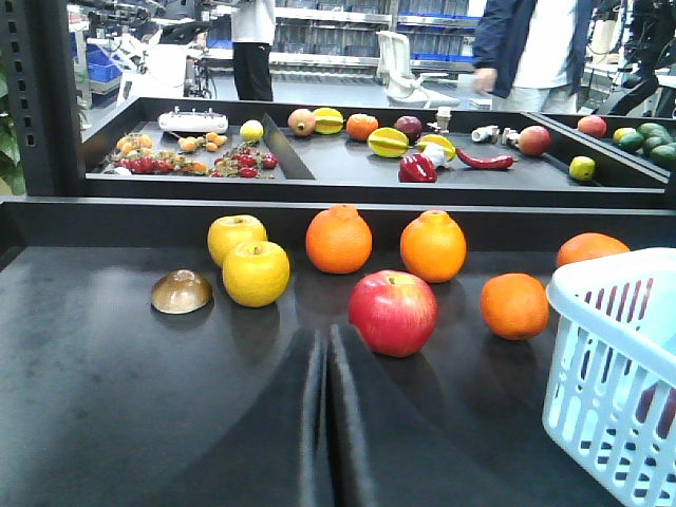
### If this photo were flipped horizontally, which side of the lemon would the red apple appear on, right or left?
[A] left
[B] right
[A]

### If you rotated the image a half turn, which side of the orange at [433, 245] would the lemon be on, left or right?
[A] left
[B] right
[B]

